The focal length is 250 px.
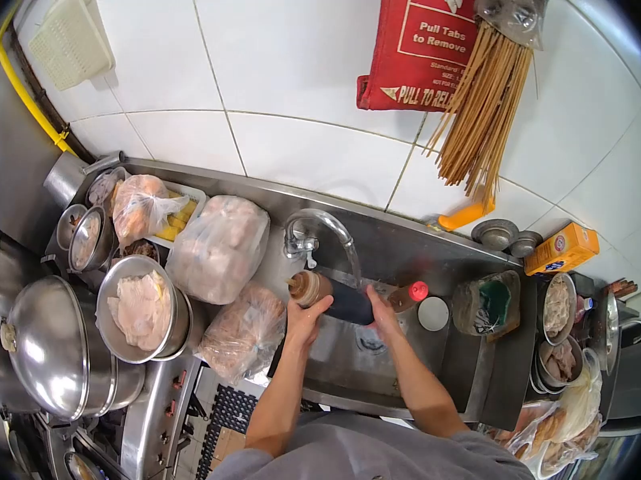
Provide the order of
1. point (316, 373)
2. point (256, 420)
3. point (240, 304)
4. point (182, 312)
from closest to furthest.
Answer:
point (256, 420) → point (182, 312) → point (240, 304) → point (316, 373)

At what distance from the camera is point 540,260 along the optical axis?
37.8 centimetres

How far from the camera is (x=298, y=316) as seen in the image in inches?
16.87

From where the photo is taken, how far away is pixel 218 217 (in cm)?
48.4

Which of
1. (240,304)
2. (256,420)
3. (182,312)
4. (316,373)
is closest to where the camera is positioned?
(256,420)

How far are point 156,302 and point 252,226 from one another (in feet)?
0.868

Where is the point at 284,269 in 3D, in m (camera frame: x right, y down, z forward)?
(-0.082, 0.068, 0.572)

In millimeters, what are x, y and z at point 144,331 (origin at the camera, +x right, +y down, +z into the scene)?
(-283, 148, 305)

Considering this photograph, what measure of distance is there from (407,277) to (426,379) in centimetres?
36.2

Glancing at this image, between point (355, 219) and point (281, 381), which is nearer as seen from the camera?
point (281, 381)

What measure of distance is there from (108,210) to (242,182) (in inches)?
17.93

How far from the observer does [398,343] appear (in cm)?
45.5

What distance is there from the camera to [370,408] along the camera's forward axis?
1.441 ft

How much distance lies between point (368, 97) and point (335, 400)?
53.9 centimetres

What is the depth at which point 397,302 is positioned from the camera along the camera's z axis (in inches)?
26.19

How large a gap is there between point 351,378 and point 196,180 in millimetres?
697

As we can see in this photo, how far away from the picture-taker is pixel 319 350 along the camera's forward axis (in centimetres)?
67.7

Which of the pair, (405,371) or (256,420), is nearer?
(256,420)

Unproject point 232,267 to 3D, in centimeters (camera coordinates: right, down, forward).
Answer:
(-16.8, 5.2, 45.1)

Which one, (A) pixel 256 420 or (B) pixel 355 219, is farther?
(B) pixel 355 219

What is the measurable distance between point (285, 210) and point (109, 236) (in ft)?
1.553

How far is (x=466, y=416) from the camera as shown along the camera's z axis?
41.6cm

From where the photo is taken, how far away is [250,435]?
31.4cm
